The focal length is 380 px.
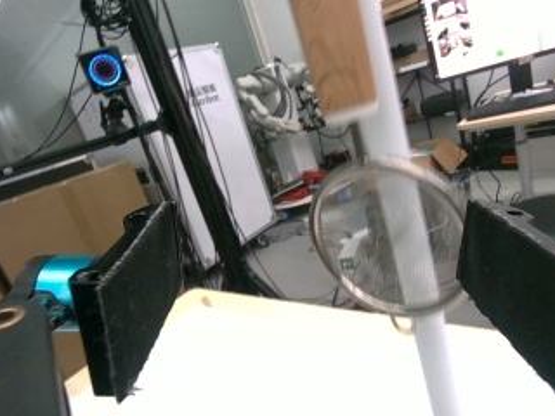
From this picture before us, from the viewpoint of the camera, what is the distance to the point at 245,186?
261.1 centimetres

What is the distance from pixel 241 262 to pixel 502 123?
1068mm

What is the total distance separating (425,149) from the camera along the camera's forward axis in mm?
2416

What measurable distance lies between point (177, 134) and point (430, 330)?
1.42m

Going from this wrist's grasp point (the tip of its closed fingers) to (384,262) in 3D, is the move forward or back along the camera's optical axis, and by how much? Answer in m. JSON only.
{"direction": "forward", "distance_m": 0.037}

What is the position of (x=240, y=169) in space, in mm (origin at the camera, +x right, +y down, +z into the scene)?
(-254, -266, 2580)

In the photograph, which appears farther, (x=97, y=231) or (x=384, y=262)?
(x=97, y=231)

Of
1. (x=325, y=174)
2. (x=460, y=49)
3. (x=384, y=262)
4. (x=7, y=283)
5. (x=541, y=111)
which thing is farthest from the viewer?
(x=325, y=174)

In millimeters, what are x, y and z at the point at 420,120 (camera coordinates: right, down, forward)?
(1051, -644, 2755)

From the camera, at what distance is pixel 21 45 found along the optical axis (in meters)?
2.40

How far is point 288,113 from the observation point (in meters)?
2.91

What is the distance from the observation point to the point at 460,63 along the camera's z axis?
1439 millimetres

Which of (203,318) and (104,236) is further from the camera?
(104,236)

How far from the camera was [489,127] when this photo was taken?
128.4 centimetres

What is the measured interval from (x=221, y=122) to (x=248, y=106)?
0.50 m

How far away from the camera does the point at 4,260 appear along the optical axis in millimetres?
1741

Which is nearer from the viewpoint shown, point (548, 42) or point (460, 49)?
point (548, 42)

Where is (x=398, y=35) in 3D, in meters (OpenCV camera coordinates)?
(0.890, -1.275, 2.763)

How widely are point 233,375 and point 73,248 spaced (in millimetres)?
1752

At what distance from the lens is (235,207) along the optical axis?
2.52m

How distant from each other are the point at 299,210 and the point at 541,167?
172.9 cm

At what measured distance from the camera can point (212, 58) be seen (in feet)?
8.01

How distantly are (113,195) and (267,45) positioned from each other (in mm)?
1949

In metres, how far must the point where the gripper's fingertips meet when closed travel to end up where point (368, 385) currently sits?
0.35

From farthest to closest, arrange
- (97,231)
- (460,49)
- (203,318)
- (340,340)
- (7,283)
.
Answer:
(97,231)
(7,283)
(460,49)
(203,318)
(340,340)

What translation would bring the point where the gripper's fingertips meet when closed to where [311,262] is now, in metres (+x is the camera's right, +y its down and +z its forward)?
(0.185, 0.307, 2.055)

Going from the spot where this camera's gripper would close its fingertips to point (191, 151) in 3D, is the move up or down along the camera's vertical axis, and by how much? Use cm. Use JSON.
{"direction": "up", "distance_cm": 22.6}
